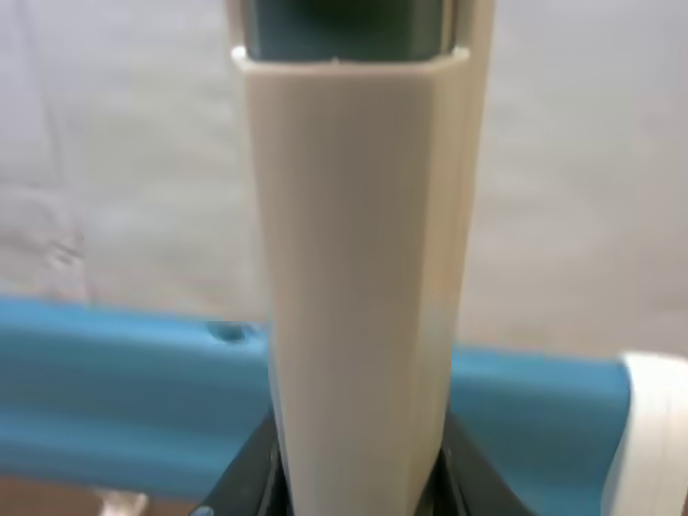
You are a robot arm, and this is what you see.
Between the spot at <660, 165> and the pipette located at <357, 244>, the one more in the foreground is the pipette located at <357, 244>.
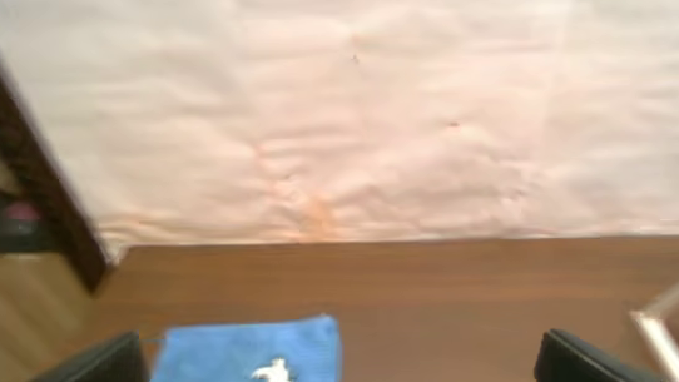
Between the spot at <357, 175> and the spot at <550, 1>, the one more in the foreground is the spot at <550, 1>.
